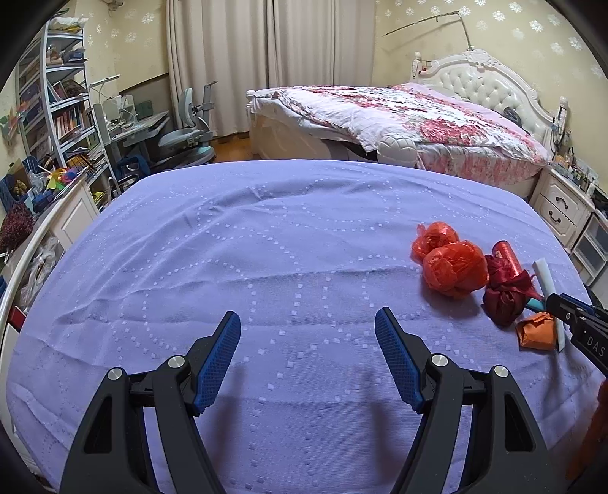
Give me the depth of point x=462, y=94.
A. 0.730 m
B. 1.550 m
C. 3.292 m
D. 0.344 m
B. 1.550 m
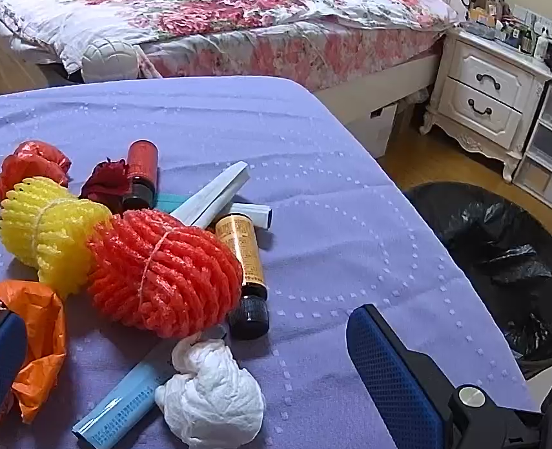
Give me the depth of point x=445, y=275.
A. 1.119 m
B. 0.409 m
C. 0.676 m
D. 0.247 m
D. 0.247 m
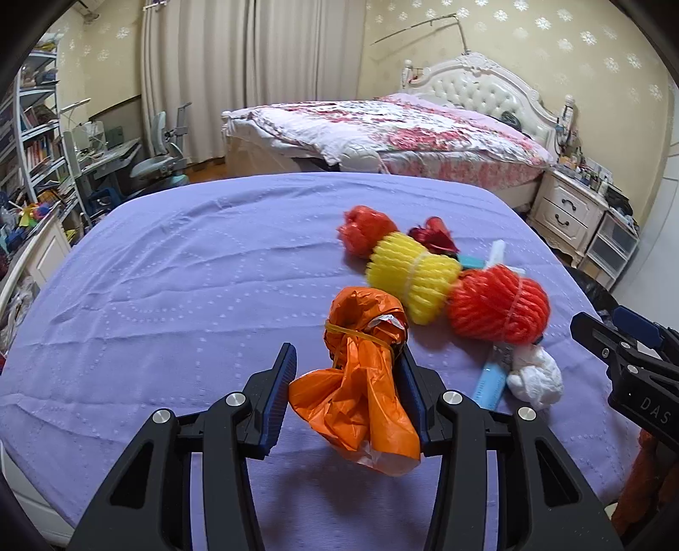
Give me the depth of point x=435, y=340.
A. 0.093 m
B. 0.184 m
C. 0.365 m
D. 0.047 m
B. 0.184 m
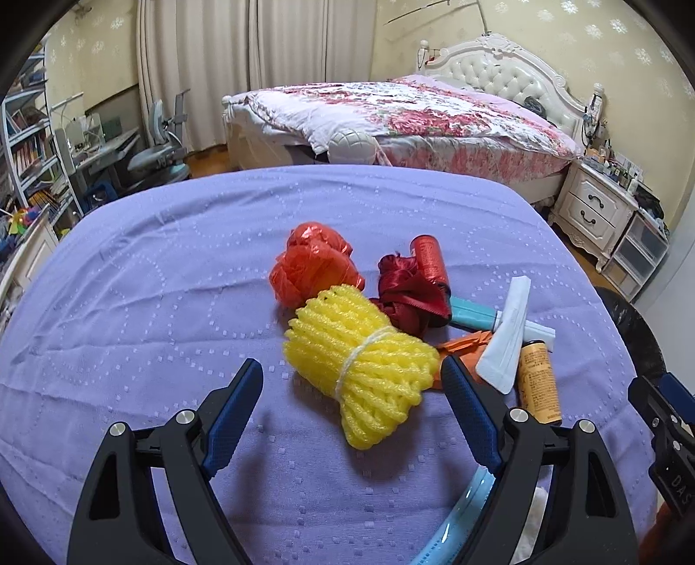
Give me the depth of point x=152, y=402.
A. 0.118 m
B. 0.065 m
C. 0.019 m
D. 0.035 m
A. 0.118 m
